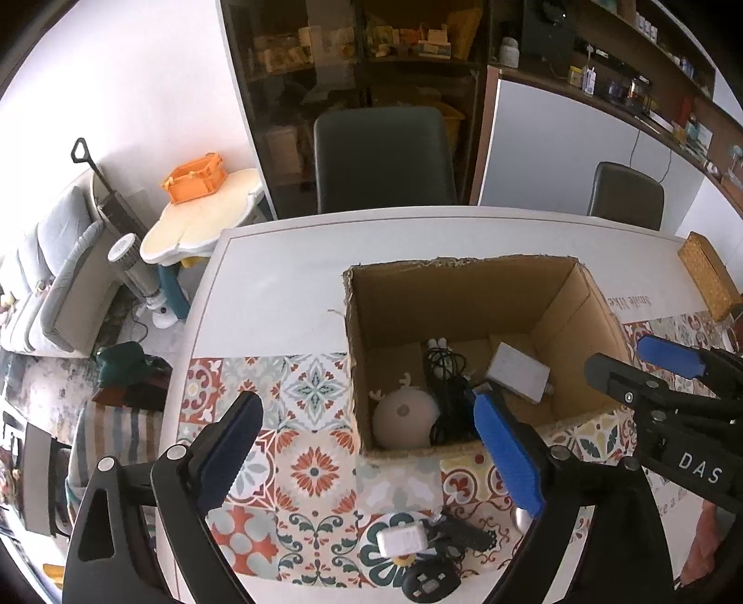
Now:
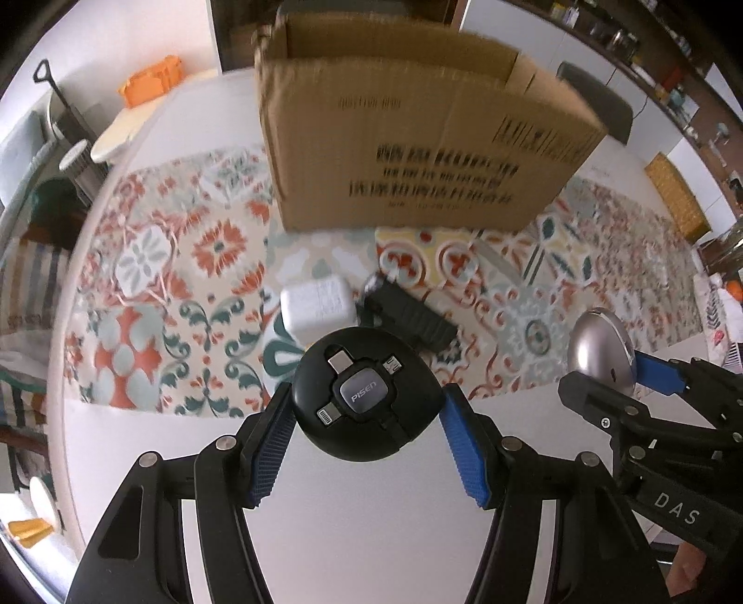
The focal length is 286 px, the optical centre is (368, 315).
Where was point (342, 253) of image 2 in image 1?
[414, 482]
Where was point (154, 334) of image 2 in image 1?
[269, 532]
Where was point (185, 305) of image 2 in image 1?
[293, 516]
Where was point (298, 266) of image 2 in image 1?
[383, 494]
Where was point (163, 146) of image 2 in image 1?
[230, 329]
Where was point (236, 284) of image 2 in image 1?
[335, 505]
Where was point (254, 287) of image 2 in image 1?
[349, 508]
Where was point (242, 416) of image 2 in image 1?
[345, 586]
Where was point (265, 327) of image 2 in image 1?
[360, 536]
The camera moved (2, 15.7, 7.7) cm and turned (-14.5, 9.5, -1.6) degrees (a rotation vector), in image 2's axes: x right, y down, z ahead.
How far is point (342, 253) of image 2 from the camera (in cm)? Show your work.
In image 1: (414, 482)
Lens distortion: too large to triangulate
Estimated depth ≈ 22.9 cm
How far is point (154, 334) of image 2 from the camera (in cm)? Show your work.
In image 1: (269, 532)
Lens distortion: too large to triangulate
Estimated depth ≈ 18.9 cm
